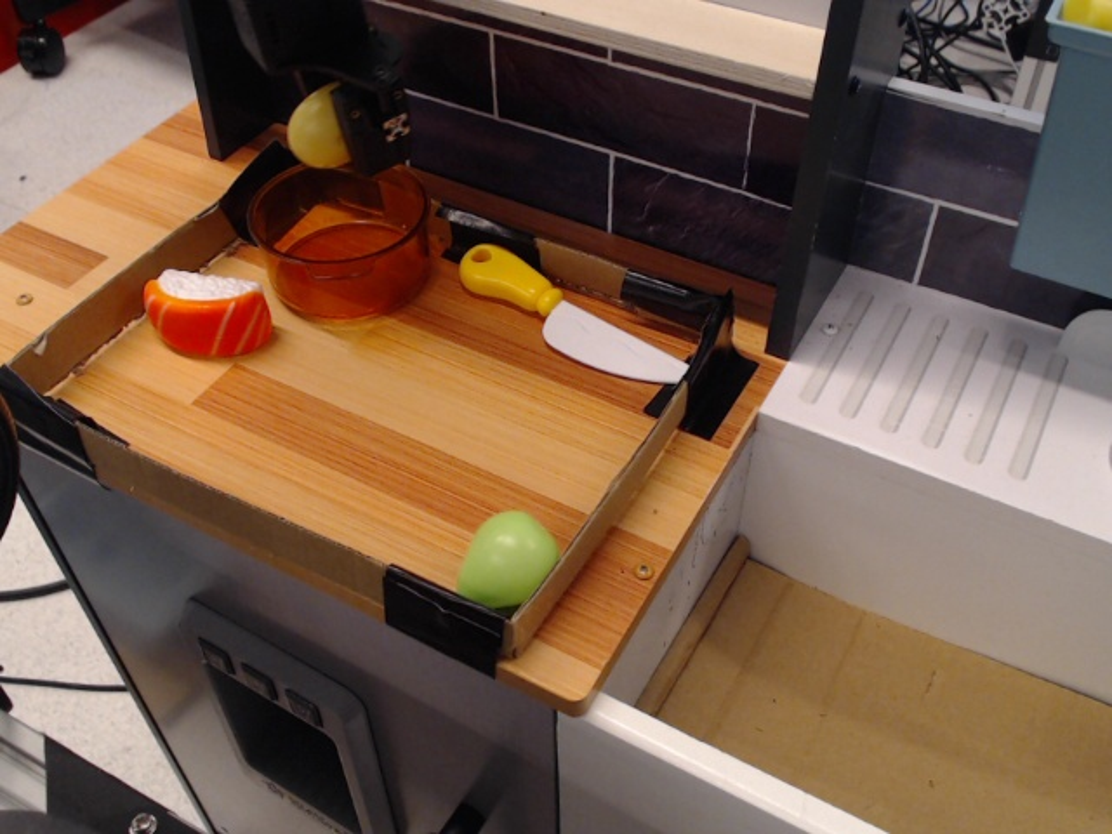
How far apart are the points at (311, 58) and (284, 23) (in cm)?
2.0
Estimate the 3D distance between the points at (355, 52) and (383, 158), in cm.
5.5
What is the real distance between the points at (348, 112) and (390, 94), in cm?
2.0
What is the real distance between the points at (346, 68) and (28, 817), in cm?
30.5
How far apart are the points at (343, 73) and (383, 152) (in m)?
0.053
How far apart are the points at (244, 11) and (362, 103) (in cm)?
5.8
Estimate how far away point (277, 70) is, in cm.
43.9
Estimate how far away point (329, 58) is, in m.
0.442
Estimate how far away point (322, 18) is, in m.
0.434
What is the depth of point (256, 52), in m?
0.437
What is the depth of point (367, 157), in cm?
48.0
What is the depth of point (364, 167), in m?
0.475
